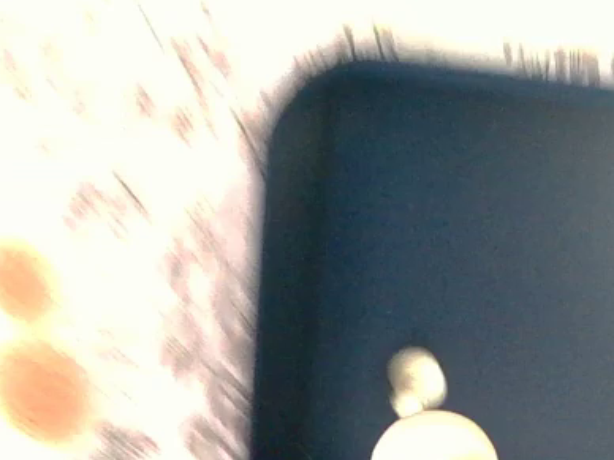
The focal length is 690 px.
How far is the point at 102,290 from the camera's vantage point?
24.0cm

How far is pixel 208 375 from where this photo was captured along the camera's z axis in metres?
0.235

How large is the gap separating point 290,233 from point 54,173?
0.284 ft

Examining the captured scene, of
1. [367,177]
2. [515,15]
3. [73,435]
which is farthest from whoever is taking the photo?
[73,435]

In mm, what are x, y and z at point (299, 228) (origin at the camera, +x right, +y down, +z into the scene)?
(-1, 0, 201)

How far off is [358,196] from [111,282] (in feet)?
0.297

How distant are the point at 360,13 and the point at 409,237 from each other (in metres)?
0.064

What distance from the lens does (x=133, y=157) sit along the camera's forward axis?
225 millimetres

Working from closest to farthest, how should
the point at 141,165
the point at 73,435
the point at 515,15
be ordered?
the point at 515,15 < the point at 141,165 < the point at 73,435

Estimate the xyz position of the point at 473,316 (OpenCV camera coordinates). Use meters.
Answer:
(0.050, 0.026, 0.200)

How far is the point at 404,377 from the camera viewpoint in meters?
0.206

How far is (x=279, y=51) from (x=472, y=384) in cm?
11.5

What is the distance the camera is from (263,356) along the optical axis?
0.627 ft

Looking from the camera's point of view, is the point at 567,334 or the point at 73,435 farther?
the point at 73,435

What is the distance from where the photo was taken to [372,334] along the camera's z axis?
21.2cm

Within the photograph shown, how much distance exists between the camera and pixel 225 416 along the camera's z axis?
0.777 feet

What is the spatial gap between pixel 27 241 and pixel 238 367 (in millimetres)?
82

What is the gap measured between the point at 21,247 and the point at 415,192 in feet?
0.444

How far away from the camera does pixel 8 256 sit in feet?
0.815

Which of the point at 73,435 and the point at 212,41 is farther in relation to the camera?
the point at 73,435

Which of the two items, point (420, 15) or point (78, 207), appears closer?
point (420, 15)

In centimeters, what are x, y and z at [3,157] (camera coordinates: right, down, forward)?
(-9.6, -2.3, 24.0)

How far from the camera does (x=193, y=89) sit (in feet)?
0.698
